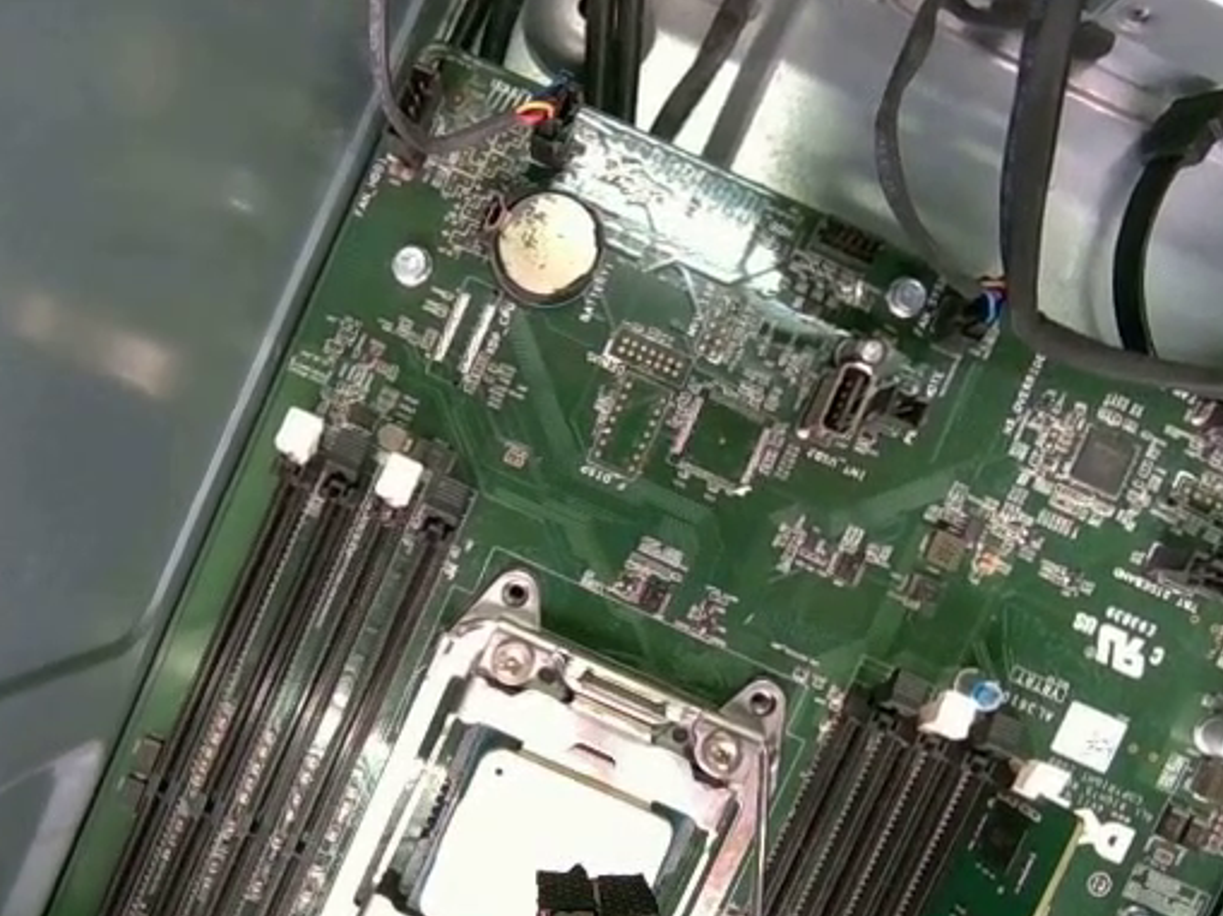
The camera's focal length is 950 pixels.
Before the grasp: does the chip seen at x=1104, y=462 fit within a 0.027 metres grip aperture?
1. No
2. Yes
2.

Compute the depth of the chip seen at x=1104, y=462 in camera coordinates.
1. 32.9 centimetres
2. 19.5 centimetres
2.

